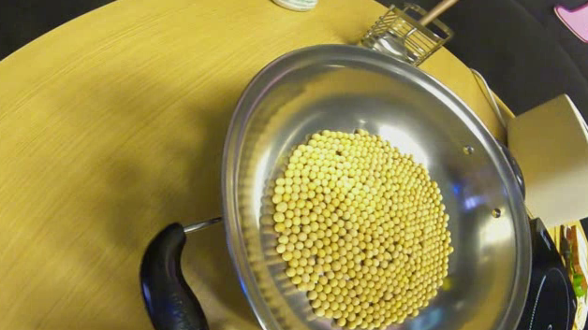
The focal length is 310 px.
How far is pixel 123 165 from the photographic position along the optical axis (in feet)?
0.57

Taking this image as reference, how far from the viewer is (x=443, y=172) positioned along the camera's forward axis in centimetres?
26.9

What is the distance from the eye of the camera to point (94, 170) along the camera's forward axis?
164mm

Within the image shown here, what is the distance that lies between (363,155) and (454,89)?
338 millimetres

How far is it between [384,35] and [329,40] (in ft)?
0.23

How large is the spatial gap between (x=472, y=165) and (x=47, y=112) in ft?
1.20

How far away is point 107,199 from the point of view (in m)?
0.16

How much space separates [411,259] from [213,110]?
8.13 inches

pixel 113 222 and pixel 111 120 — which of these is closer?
pixel 113 222

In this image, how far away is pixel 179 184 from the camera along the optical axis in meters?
0.18

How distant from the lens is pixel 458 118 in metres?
0.25

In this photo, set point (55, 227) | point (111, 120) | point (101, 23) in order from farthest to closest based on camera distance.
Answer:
point (101, 23) → point (111, 120) → point (55, 227)

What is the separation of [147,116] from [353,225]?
0.18 metres

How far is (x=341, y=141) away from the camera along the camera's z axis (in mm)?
246

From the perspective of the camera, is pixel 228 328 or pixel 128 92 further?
pixel 128 92

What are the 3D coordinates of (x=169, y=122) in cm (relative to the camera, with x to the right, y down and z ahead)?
(-8.8, -3.8, 20.4)

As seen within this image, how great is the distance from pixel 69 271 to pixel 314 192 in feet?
0.58

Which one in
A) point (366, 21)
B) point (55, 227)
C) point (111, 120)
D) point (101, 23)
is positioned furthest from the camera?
point (366, 21)

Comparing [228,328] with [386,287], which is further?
[386,287]

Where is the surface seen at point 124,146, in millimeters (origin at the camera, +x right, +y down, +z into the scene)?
(-113, -20, 181)

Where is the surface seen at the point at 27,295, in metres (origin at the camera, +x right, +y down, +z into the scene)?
(-0.157, 0.077, 0.107)

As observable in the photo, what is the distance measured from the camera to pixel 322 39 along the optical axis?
34.3 centimetres

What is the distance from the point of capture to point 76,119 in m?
0.17
